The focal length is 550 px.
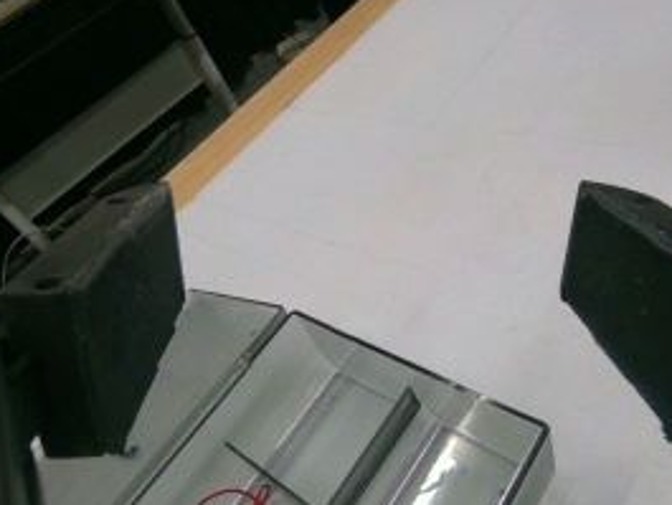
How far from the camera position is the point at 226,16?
1921mm

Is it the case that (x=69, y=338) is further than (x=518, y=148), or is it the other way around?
(x=518, y=148)

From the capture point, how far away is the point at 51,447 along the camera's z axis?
0.257ft

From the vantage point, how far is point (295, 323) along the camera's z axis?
10.00 inches

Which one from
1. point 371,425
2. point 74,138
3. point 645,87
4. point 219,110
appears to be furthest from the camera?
point 219,110

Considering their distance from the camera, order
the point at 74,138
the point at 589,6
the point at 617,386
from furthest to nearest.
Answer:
the point at 74,138
the point at 589,6
the point at 617,386

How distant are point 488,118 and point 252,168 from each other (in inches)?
7.31

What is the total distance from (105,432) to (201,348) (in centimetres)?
24.7

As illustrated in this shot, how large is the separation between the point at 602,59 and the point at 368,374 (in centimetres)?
28.8

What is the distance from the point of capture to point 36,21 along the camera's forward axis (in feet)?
3.581

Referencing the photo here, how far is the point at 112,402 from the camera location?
8.0 centimetres

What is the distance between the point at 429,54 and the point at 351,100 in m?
0.080

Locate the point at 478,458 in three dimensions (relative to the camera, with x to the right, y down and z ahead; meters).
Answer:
(0.057, 0.082, 0.219)

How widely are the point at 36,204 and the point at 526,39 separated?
1595 mm

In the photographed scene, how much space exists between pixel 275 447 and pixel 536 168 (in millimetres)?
215

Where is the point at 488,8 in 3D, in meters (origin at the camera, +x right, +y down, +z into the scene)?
(0.138, -0.220, 0.494)

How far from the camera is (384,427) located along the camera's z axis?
23.3cm

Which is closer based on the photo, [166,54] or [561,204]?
[561,204]

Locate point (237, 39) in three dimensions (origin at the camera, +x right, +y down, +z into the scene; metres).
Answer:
(-0.353, -0.762, 1.974)

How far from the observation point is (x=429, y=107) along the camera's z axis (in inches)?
16.30

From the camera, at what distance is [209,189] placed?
0.444 metres

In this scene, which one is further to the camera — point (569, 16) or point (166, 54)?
point (166, 54)

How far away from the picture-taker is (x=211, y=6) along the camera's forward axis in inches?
73.53
